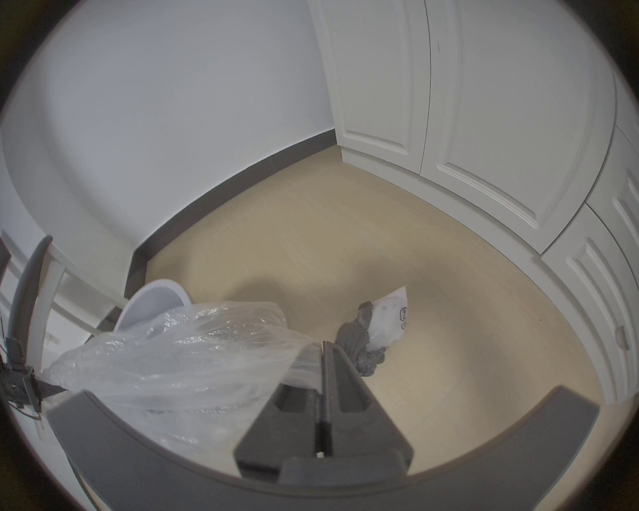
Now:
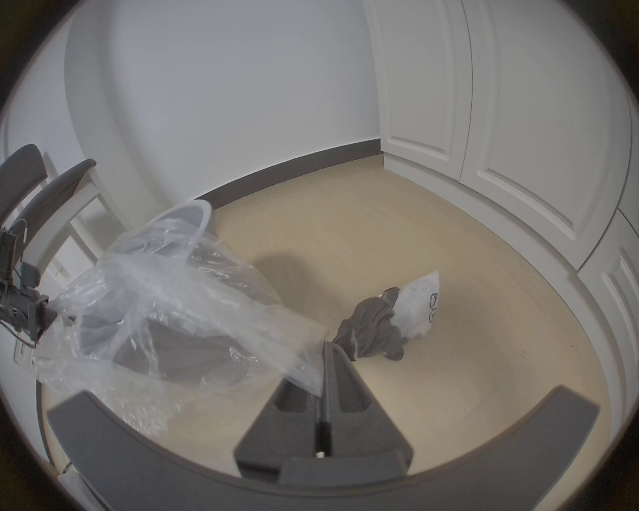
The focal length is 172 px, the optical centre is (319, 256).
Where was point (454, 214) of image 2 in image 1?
[416, 207]
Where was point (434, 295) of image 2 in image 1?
[403, 309]
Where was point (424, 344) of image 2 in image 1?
[400, 344]
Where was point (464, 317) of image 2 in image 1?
[433, 314]
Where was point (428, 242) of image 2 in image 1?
[395, 243]
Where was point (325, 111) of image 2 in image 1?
[274, 110]
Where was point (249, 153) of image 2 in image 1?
[202, 170]
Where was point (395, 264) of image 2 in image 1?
[366, 273]
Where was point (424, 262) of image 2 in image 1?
[392, 266]
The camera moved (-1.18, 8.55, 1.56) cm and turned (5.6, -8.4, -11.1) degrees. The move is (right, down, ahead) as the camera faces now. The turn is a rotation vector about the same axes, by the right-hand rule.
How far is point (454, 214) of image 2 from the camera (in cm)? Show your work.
In image 1: (416, 207)
Lens distortion: too large to triangulate
Estimated depth ≈ 42.9 cm
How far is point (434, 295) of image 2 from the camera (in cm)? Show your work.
In image 1: (403, 309)
Lens distortion: too large to triangulate
Estimated depth ≈ 21.5 cm
